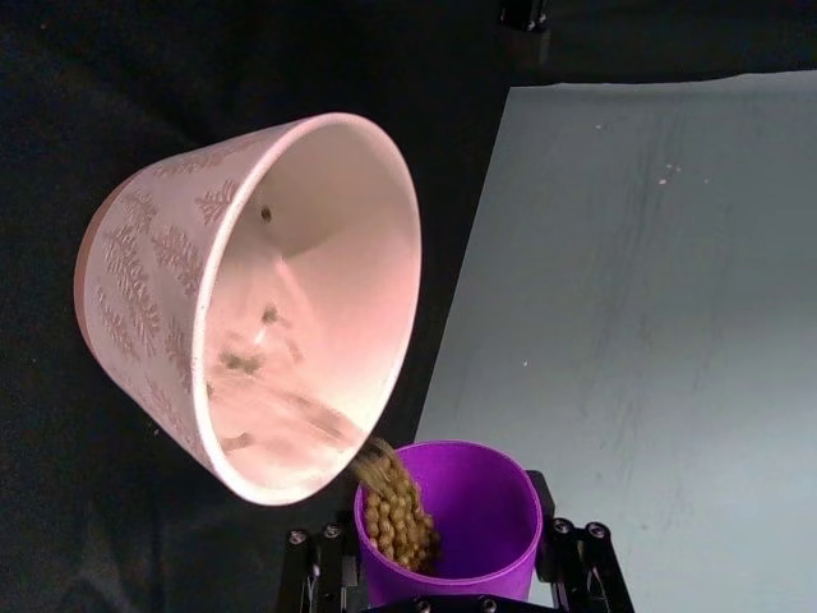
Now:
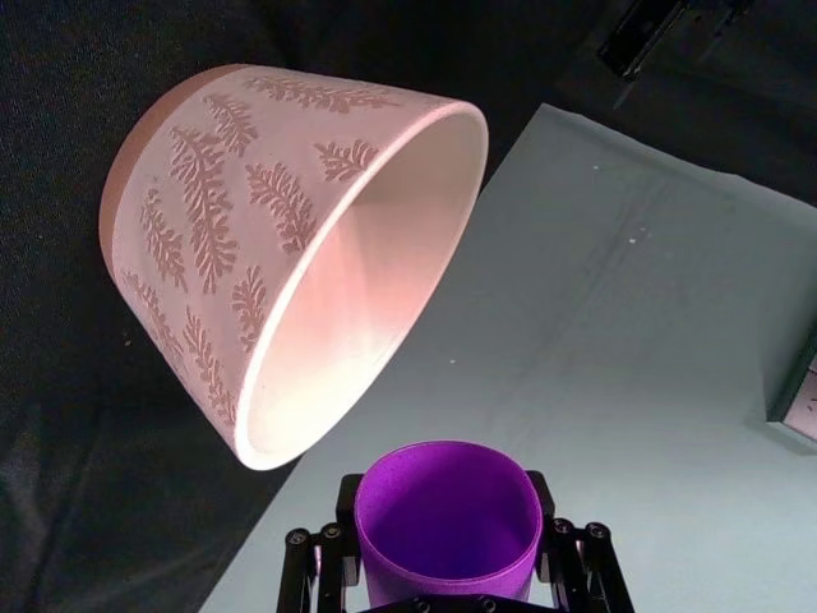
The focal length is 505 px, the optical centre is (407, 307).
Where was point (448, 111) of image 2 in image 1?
[307, 128]
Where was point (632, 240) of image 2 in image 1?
[662, 181]
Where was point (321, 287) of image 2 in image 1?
[314, 328]
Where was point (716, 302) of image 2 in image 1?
[778, 208]
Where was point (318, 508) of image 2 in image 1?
hidden
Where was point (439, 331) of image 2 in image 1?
[502, 338]
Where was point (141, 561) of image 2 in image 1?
out of view
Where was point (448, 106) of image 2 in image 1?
[306, 123]
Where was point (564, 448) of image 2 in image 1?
[671, 413]
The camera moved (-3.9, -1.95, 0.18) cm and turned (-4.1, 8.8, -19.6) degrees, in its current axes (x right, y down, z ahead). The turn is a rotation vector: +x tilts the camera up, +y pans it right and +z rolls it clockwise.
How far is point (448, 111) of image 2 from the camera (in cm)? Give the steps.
Match in image 1: (307, 128)
Lens distortion: small
Corrected for the turn = (307, 128) rotated by (4.1, -8.8, 19.6) degrees = (298, 41)
Parallax in x = 298 - 448 = -150 px
Pixels from centre = 298 - 407 = -109 px
Depth = (focal length * move right - pixels from centre * move ahead) / parallax = (505 * (-3.9) - (-109) * 0.18) / (-150) = (-1969.5 - (-19.62)) / (-150) = -1949.88 / (-150) = 13.0 cm
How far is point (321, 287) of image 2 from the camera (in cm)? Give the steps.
Match in image 1: (314, 328)
Lens distortion: small
Corrected for the turn = (314, 328) rotated by (4.1, -8.8, 19.6) degrees = (237, 245)
Parallax in x = 237 - 321 = -84 px
Pixels from centre = 237 - 407 = -170 px
Depth = (focal length * move right - pixels from centre * move ahead) / parallax = (505 * (-3.9) - (-170) * 0.18) / (-84) = (-1969.5 - (-30.6)) / (-84) = -1938.9 / (-84) = 23.1 cm
